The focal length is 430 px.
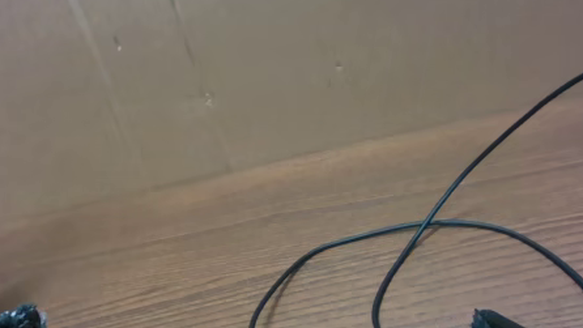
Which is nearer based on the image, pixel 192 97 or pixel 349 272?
pixel 349 272

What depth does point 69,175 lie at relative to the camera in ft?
2.203

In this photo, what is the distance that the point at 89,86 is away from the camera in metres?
0.612

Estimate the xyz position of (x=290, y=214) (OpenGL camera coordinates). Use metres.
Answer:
(-0.001, -0.059, -0.494)

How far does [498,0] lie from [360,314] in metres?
0.427

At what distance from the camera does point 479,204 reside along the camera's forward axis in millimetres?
420

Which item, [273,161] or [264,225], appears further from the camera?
[273,161]

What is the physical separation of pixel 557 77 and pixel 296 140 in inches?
13.76

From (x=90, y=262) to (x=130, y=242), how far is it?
2.08 inches

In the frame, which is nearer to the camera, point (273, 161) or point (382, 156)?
point (382, 156)

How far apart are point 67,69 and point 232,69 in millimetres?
246

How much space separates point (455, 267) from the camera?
352 millimetres

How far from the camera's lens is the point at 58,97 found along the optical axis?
0.620 metres

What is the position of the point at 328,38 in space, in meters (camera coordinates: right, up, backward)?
(0.048, 0.165, -0.567)

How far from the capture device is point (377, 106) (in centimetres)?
59.9

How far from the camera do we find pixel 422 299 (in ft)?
1.084

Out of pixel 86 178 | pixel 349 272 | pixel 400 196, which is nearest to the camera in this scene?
pixel 349 272

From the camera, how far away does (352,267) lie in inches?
15.14

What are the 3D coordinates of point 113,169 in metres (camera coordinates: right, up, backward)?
(-0.286, -0.008, -0.662)

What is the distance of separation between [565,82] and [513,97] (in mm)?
62

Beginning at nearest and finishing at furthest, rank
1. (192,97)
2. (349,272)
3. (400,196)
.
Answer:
(349,272), (400,196), (192,97)

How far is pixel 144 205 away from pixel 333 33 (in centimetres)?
36.8

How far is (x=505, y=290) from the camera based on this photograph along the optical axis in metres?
0.318
